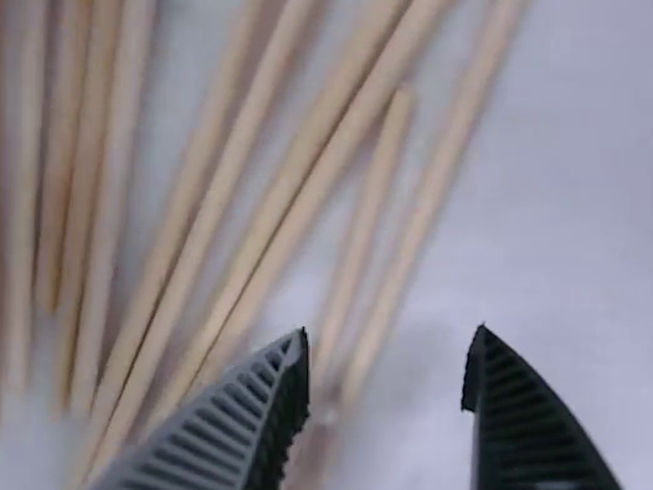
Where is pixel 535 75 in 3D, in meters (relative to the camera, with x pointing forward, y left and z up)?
(0.117, -0.043, 0.035)

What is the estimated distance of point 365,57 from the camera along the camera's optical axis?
11.4 centimetres

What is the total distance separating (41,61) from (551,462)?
122mm

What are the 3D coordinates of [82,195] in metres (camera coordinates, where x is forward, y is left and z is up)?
(0.128, 0.055, 0.011)

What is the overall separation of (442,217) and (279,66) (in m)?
0.050

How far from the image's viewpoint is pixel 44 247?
135mm

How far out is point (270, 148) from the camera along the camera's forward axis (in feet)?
0.409

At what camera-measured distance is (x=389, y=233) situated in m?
0.133

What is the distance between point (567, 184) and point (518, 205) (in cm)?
1.2

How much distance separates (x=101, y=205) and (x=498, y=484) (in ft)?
0.324

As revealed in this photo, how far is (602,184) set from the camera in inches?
4.99

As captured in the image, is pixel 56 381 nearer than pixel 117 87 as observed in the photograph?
No

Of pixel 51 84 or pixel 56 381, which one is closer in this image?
pixel 51 84

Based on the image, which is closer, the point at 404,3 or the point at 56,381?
the point at 404,3

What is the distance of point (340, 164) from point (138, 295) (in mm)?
60

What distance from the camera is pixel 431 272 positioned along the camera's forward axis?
0.449 ft

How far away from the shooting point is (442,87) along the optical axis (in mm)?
118

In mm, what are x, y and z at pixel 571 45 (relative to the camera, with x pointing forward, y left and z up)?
(114, -50, 40)

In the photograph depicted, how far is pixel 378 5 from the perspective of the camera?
0.362 ft

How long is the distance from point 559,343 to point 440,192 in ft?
0.173

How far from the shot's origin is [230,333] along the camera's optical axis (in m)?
0.143
